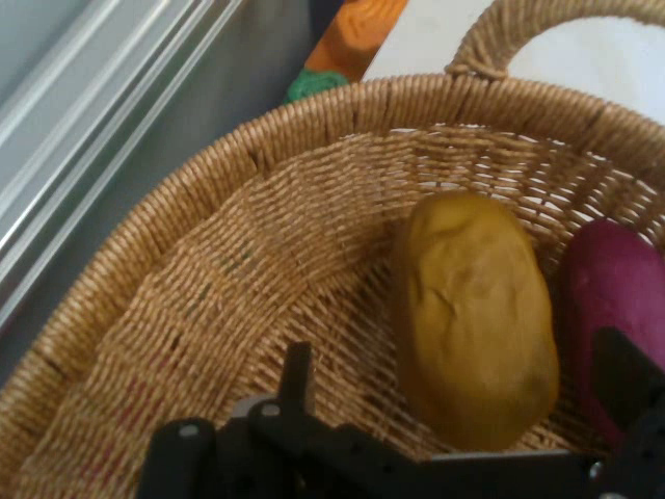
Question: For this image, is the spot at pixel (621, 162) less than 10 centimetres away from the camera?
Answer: Nope.

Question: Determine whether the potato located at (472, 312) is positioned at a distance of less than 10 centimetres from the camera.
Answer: Nope.

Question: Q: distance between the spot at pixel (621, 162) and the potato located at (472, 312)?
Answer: ~8.7 centimetres.

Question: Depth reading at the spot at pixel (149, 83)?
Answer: ~43.4 centimetres.

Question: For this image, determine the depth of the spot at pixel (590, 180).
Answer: ~24.9 centimetres.

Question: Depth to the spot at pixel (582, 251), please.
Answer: ~24.0 centimetres.

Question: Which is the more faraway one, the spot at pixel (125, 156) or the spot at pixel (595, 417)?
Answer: The spot at pixel (125, 156).

